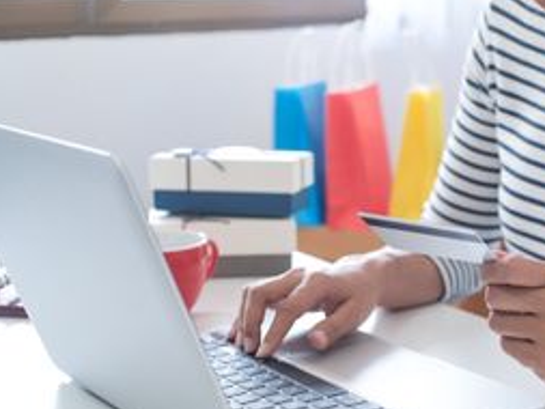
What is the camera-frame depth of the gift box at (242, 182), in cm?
132.3
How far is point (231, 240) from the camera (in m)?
1.312
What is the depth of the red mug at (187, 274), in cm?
113.0
